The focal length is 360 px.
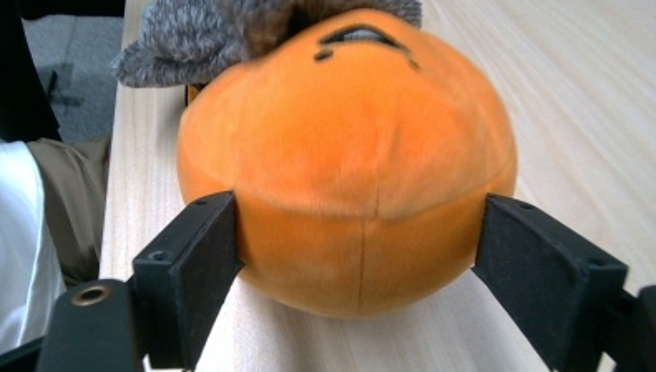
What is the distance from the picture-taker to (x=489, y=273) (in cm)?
9.5

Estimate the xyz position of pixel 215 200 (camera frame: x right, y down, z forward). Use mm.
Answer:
(-28, 3, 88)

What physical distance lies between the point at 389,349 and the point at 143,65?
18.0cm

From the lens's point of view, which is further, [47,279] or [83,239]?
[83,239]

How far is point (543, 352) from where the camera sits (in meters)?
0.075

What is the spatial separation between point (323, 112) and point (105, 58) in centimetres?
153.5

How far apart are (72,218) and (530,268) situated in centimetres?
31.2

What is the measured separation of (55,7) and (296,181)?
1488 millimetres

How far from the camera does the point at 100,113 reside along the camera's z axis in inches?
45.15

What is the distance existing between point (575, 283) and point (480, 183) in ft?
0.115

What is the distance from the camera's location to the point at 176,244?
6.7 centimetres

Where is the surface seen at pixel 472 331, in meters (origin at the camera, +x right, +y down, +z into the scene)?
(0.064, 0.064, 0.160)

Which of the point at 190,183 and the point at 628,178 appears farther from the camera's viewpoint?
the point at 628,178

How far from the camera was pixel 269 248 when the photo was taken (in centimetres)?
9.0

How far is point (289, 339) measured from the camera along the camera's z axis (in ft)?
0.508

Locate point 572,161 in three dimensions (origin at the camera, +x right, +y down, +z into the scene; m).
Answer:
(0.148, -0.015, 0.220)

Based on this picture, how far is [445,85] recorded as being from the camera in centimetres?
9.8

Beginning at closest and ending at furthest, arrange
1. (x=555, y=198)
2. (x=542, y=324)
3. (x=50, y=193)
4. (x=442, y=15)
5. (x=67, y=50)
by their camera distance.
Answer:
(x=542, y=324), (x=555, y=198), (x=50, y=193), (x=442, y=15), (x=67, y=50)

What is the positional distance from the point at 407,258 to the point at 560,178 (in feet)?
0.560

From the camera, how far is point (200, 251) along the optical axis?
0.071 meters

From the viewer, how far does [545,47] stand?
11.41 inches

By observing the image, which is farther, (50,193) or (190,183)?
(50,193)

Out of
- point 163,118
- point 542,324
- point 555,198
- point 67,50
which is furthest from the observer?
point 67,50
